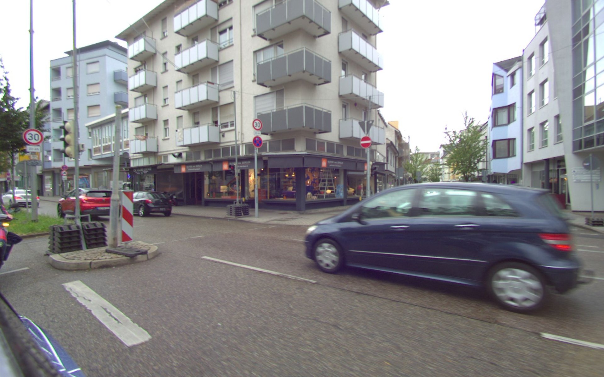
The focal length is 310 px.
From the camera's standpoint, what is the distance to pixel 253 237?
32.4 ft

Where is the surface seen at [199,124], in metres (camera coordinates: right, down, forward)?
(-7.31, -4.62, 23.57)

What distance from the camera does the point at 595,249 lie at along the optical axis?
3323 mm

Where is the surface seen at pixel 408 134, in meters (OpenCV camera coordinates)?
(17.65, -8.25, 50.01)

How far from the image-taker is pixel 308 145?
60.2 feet

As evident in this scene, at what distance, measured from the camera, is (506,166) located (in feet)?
106

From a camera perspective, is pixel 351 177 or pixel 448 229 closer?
pixel 448 229

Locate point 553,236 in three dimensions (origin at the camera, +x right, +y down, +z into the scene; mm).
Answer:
(2908, 536, 3559)

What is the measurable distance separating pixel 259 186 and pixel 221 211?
3.37 m

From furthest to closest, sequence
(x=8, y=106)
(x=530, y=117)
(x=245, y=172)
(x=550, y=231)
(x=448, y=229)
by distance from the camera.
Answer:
(x=530, y=117), (x=245, y=172), (x=8, y=106), (x=448, y=229), (x=550, y=231)

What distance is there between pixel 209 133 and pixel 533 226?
20179 mm

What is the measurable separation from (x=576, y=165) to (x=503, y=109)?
16306 millimetres

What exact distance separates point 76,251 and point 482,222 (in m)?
7.87

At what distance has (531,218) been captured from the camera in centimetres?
375

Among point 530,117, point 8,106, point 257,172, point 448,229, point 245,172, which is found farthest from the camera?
point 530,117

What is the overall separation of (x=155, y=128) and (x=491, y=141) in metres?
35.5

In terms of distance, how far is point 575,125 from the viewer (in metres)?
18.7

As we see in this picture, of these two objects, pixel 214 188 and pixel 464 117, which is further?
pixel 464 117

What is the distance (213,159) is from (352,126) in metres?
10.1

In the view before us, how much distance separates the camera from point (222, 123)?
2222 centimetres

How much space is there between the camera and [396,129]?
146 ft

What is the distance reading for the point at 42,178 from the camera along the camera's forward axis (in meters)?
49.8

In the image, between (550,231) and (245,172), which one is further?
(245,172)
